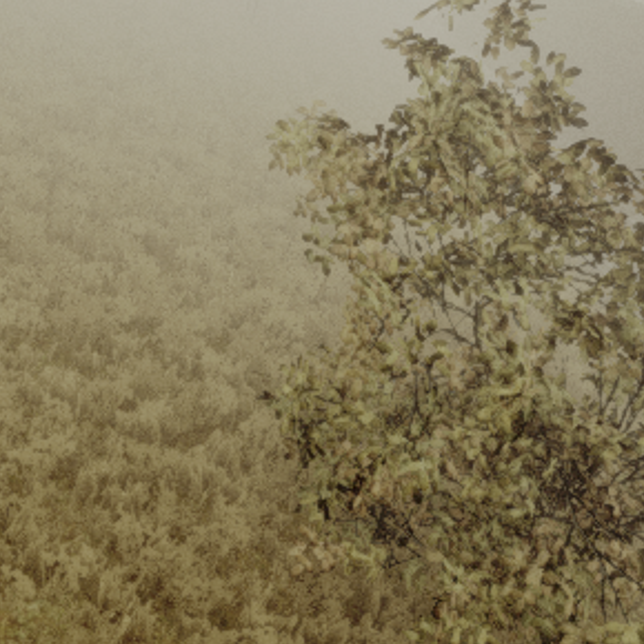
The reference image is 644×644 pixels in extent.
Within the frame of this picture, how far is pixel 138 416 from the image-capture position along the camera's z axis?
7495 millimetres

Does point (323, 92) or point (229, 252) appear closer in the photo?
point (229, 252)

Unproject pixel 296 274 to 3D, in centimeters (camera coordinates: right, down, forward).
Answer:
(-42, -77, 1065)

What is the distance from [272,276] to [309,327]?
3.39 ft

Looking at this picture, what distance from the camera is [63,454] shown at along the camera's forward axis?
6.75 m

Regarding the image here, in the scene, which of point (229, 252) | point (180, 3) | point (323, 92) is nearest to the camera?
point (229, 252)

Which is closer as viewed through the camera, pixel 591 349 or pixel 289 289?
pixel 591 349

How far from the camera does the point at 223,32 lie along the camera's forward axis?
74.7 feet

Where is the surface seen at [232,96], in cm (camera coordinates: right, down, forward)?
(-225, -560, 1682)

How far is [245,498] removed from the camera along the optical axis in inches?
287

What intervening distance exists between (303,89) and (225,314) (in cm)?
1278

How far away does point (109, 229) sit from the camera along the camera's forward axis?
391 inches

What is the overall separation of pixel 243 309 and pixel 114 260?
2014mm

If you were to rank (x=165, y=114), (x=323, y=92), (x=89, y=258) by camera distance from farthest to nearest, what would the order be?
(x=323, y=92)
(x=165, y=114)
(x=89, y=258)

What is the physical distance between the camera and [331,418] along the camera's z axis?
539cm

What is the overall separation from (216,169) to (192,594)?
8.62 m

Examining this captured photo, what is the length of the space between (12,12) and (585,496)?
59.3 feet

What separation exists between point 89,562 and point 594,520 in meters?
3.93

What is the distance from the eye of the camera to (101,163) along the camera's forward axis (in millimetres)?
11863

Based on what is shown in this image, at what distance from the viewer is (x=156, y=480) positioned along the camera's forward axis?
7.32 m

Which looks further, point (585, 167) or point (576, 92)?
point (576, 92)

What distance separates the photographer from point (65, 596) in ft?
19.8
